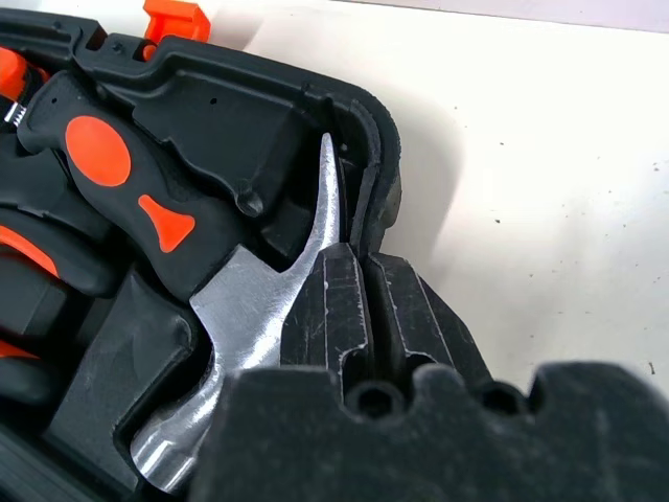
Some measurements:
<question>Can you measure the point at (587, 118) to the point at (229, 339)? In millimetres, please.</question>
<answer>126 mm</answer>
<question>Tell me the distance from the viewpoint to the point at (273, 99). In millimetres, please.</question>
<answer>142 mm</answer>
<question>What's the distance to the point at (570, 310) from the camera position? In millimetres, please.</question>
<answer>110 mm</answer>
